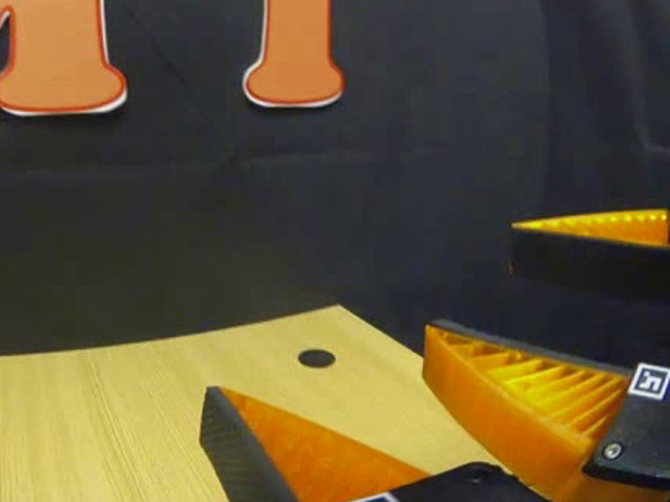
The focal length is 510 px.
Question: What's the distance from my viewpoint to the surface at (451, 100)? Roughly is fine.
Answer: 86 cm

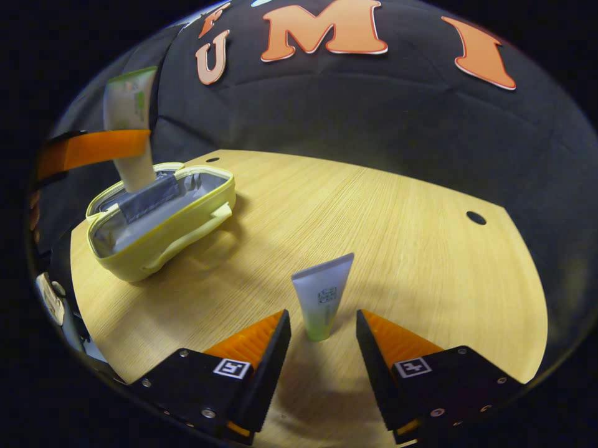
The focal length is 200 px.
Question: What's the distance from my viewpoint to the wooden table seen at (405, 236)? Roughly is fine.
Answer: 29 cm

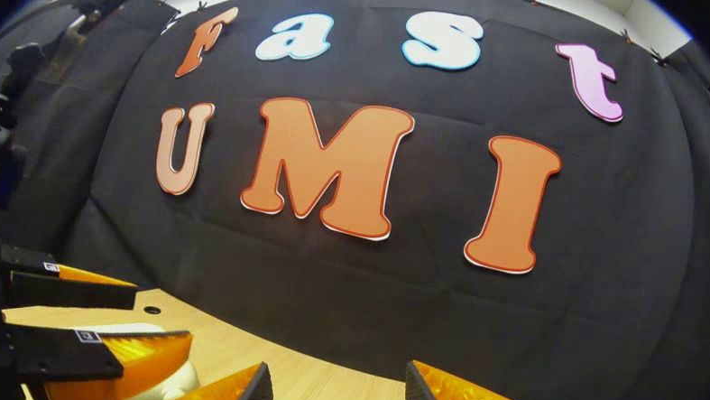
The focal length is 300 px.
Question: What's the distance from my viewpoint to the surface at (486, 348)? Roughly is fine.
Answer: 50 cm

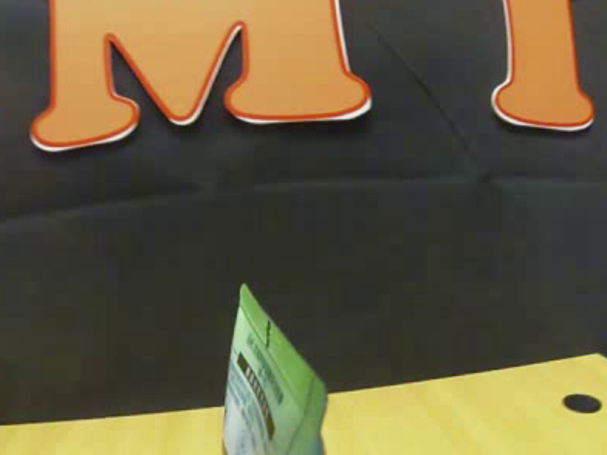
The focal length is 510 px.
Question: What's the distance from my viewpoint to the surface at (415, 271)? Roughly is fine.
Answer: 62 cm

